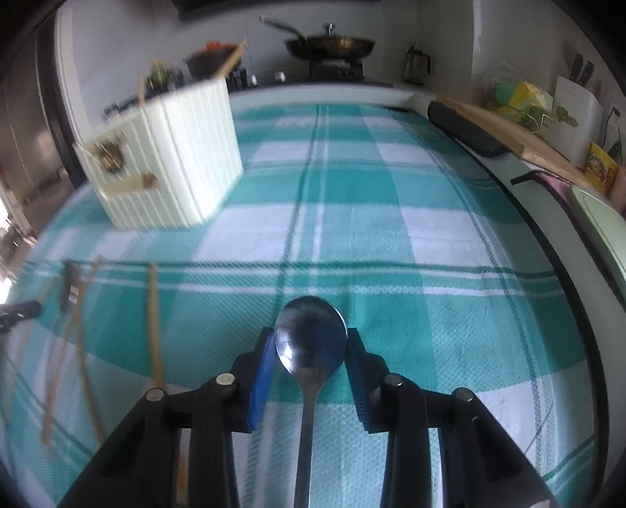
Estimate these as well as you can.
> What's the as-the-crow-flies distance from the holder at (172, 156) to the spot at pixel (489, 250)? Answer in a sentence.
The segment joining the holder at (172, 156) and the spot at pixel (489, 250) has a length of 28.2cm.
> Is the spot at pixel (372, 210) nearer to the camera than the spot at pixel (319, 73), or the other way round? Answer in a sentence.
The spot at pixel (319, 73) and the spot at pixel (372, 210) differ in depth, and the closer of them is the spot at pixel (372, 210).
